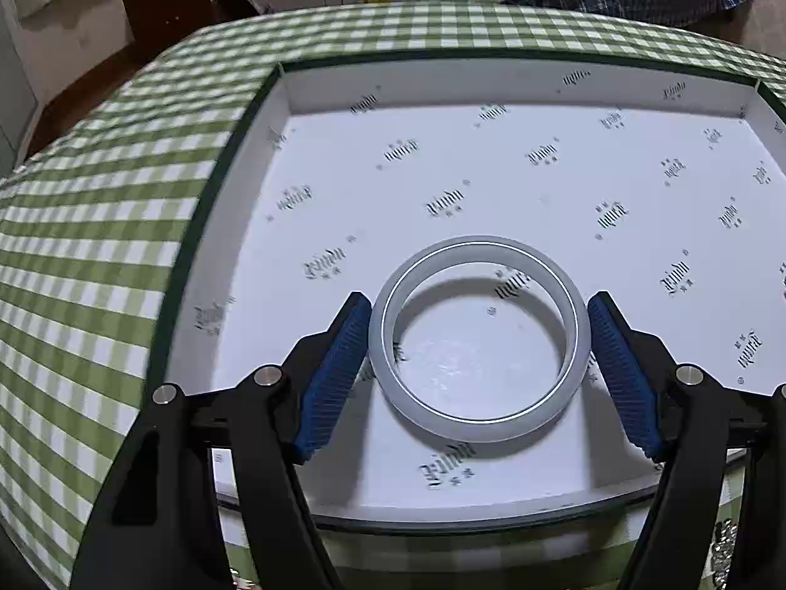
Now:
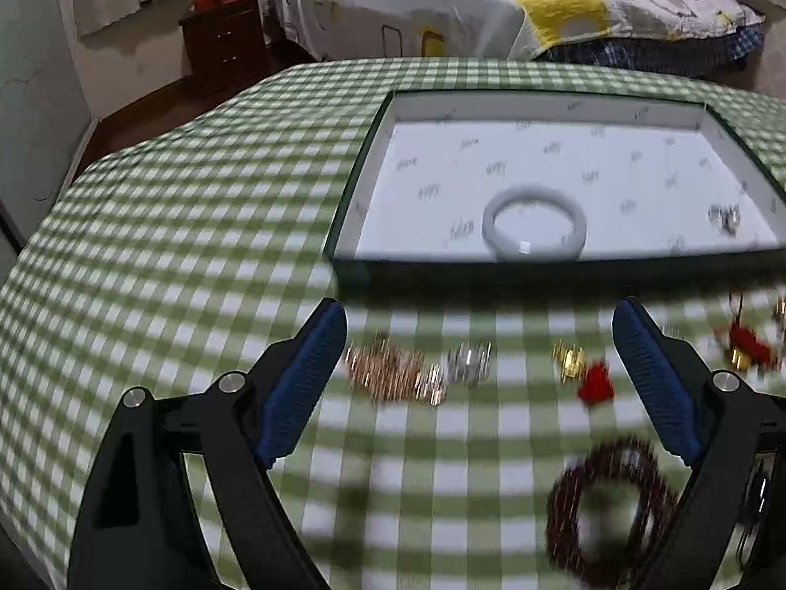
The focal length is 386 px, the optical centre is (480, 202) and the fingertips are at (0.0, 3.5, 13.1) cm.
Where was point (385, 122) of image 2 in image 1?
[267, 117]
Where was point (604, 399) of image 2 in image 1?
out of view
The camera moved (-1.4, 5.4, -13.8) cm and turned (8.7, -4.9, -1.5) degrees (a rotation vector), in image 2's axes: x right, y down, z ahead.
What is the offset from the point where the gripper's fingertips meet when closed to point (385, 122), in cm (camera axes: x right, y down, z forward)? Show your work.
Match in image 1: (267, 117)
Lens distortion: too large to triangulate
Depth by eye ≈ 32.9 cm
Right of the camera ≈ -8.4 cm
Down from the camera ≈ -7.1 cm
Offset = (right, down, depth) - fingertips = (-8.4, -7.1, 32.9) - (0.0, 3.5, 13.1) = (-8.4, -10.6, 19.8) cm
If I closed now, would that point be between the fingertips? no
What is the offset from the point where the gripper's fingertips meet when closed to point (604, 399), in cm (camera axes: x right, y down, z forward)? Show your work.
Match in image 1: out of view, so can't triangulate
Depth by eye ≈ 16.5 cm
Right of the camera ≈ 6.1 cm
Down from the camera ≈ 9.7 cm
Offset = (right, down, depth) - fingertips = (6.1, 9.7, 16.5) - (0.0, 3.5, 13.1) = (6.1, 6.2, 3.4) cm
If I closed now, would that point be between the fingertips? no
